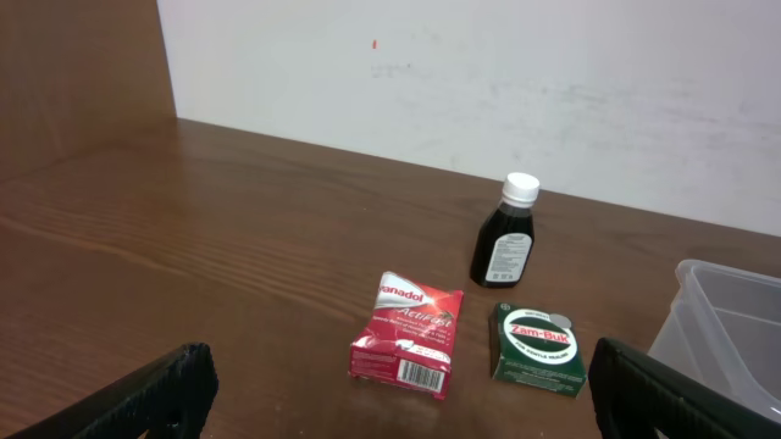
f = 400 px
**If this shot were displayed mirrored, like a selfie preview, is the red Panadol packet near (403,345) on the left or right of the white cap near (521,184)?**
right

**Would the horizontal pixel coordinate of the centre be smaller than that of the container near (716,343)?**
yes

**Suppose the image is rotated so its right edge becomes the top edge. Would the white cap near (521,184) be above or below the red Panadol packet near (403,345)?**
above

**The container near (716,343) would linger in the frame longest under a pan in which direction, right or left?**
right

